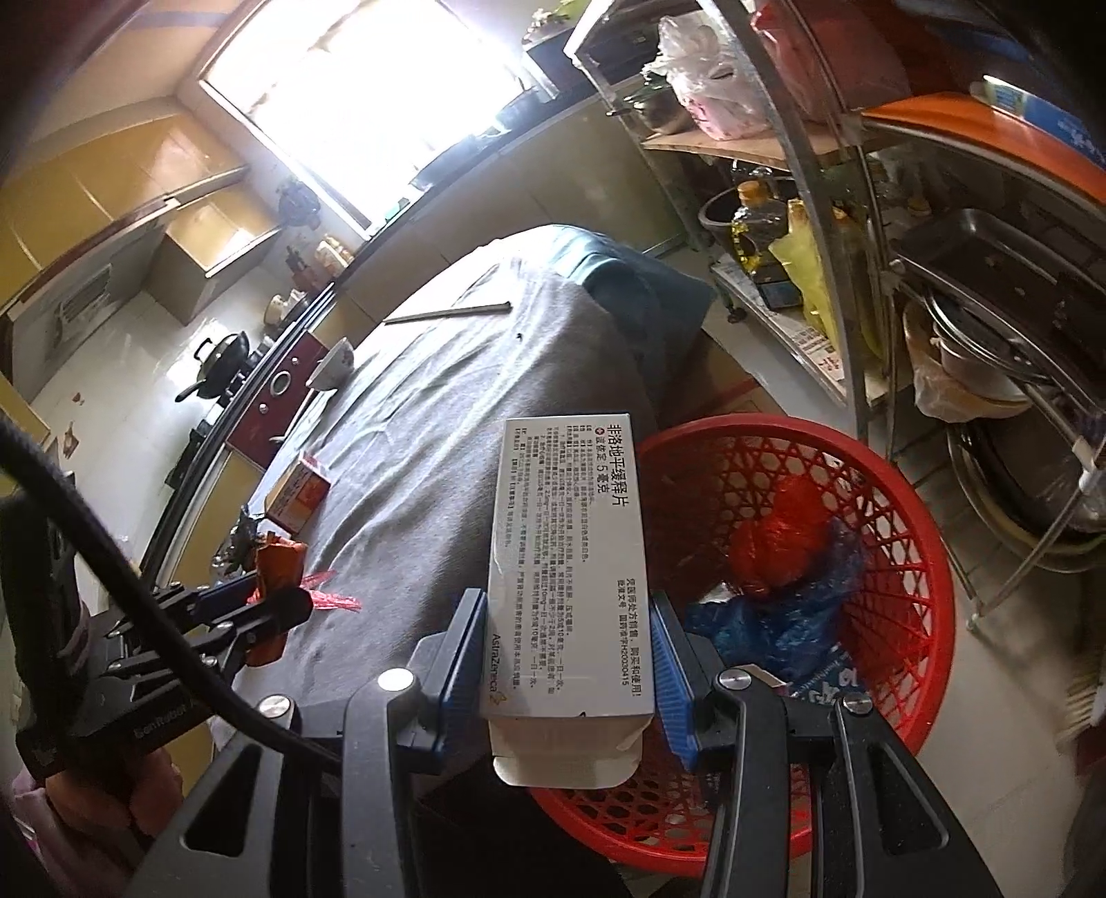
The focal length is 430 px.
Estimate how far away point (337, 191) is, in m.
1.604
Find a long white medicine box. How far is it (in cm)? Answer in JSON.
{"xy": [567, 546], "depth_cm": 12.0}
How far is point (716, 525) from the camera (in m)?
0.287
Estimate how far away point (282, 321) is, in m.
1.624
